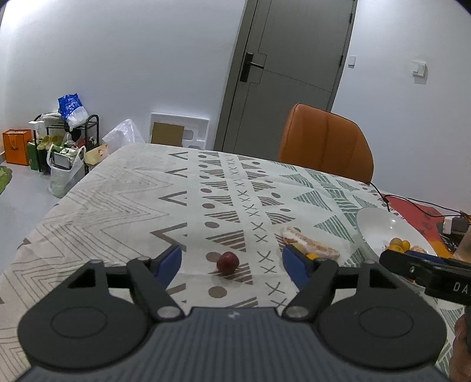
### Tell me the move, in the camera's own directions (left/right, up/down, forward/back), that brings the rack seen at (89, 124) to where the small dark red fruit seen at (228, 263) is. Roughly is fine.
1166 mm to the right, 654 mm down, 1205 mm back

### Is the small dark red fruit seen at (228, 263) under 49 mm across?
Yes

